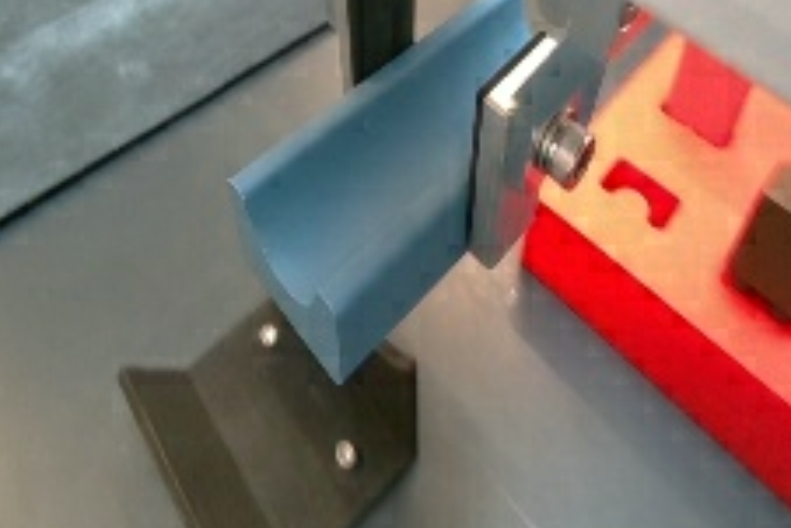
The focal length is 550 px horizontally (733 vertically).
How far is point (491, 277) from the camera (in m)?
0.353
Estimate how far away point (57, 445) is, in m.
0.303
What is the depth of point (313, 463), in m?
0.288
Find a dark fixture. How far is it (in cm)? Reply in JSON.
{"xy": [274, 459], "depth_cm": 29.0}
